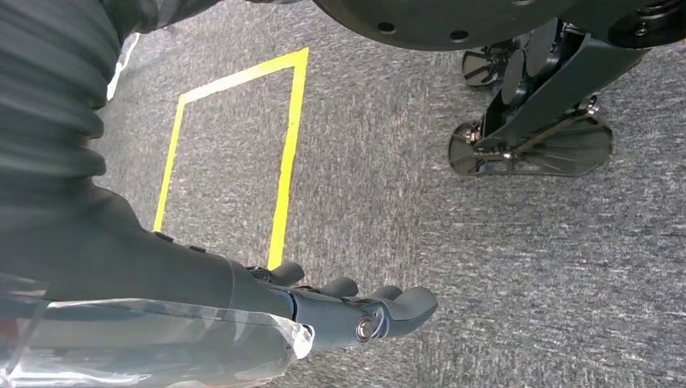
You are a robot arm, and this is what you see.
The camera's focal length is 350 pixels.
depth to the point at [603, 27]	24 cm.
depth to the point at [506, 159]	64 cm.
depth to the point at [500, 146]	60 cm.
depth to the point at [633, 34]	24 cm.
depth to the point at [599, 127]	58 cm.
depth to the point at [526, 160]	63 cm.
